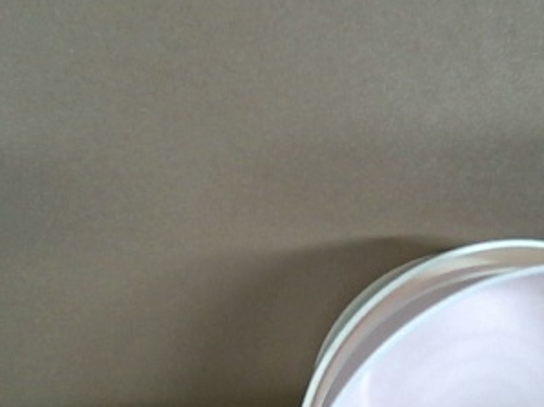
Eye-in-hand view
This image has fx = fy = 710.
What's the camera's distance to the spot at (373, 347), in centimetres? Approximately 16.0 centimetres.
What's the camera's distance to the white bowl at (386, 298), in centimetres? Approximately 18.8 centimetres.
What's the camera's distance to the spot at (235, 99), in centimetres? Approximately 21.1 centimetres.
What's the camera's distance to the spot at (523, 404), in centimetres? Approximately 20.5 centimetres.
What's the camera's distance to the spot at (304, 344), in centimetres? Approximately 22.0 centimetres.
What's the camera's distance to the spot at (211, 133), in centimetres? Approximately 21.1 centimetres.
